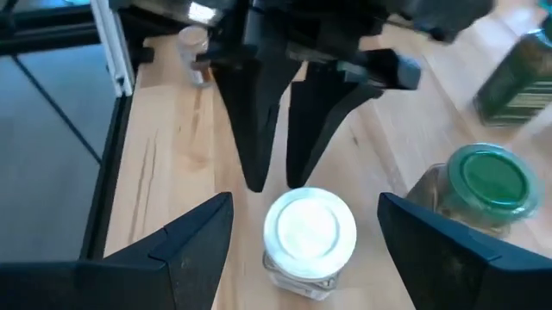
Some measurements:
Q1. If you cut the photo in half but wanted to keep the green-labelled jar at pixel (479, 189), which half would you throw away, right or left? Answer in JSON.
A1. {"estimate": "left"}

Q2. Using only one horizontal arrow key, which one, left or right, walks a crosshair from the green-labelled jar at pixel (479, 189) onto the white cap at pixel (309, 220)? Answer in JSON.
A2. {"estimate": "left"}

